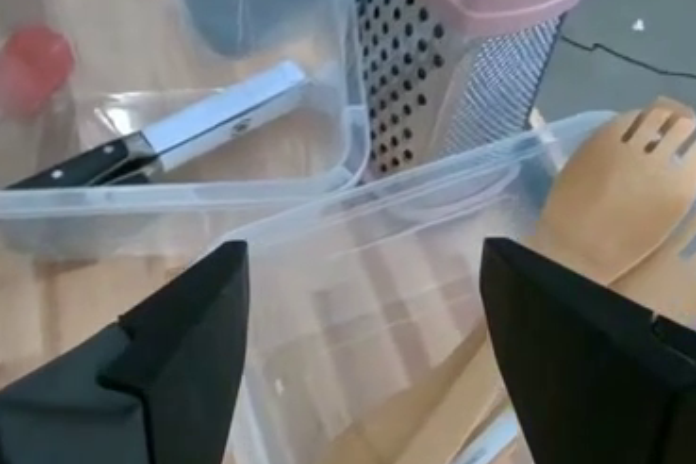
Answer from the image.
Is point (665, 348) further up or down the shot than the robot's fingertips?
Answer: down
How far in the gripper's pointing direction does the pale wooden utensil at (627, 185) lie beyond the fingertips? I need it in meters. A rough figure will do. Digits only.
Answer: 0.18
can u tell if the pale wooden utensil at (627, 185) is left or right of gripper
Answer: right
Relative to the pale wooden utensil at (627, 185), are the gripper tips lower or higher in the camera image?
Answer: lower
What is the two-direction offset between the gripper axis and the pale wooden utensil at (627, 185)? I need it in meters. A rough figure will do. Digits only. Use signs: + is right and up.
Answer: 0.14, -0.06
